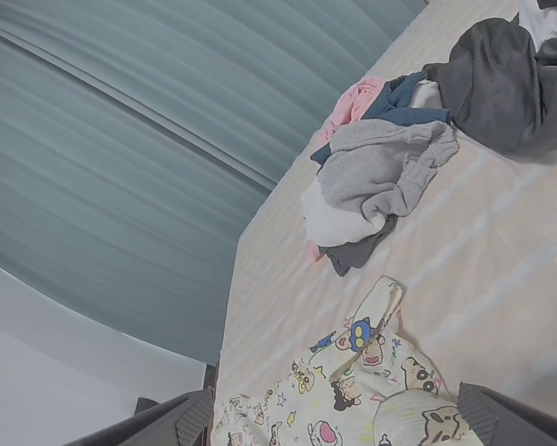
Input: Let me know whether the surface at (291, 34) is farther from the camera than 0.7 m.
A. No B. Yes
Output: B
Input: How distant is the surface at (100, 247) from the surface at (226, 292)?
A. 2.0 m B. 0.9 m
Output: B
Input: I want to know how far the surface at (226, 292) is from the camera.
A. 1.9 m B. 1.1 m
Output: A
